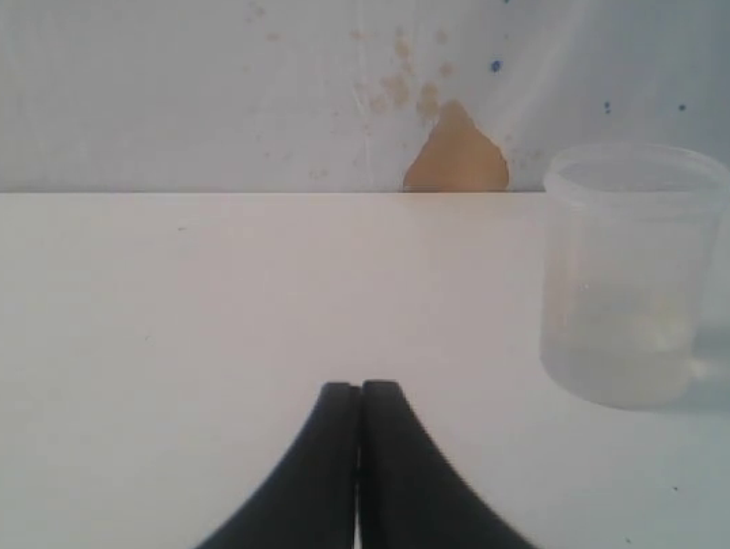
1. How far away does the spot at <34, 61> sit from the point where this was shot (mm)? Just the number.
660
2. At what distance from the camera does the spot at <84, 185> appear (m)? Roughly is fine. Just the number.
0.73
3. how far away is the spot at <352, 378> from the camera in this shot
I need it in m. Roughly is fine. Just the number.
0.44
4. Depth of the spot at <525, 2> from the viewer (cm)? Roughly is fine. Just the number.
61
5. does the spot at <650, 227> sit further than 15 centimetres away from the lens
yes
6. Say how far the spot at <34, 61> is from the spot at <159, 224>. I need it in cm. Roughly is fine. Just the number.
21
